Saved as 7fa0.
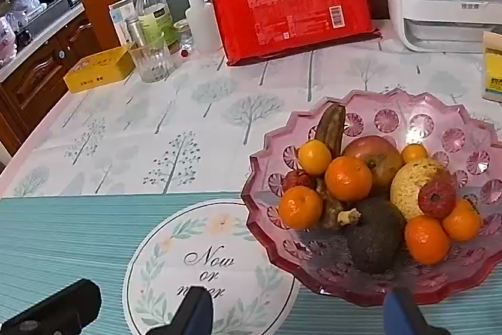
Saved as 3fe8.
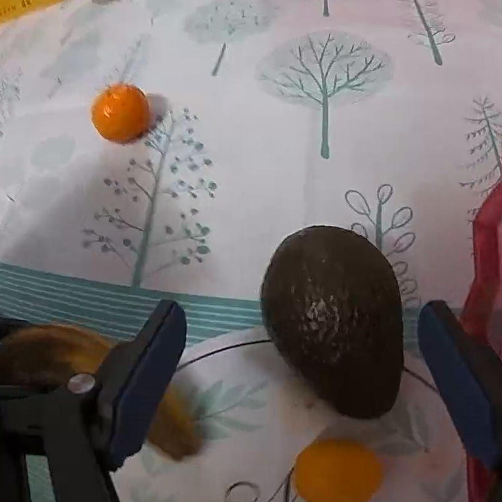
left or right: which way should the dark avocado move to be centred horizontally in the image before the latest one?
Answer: Left
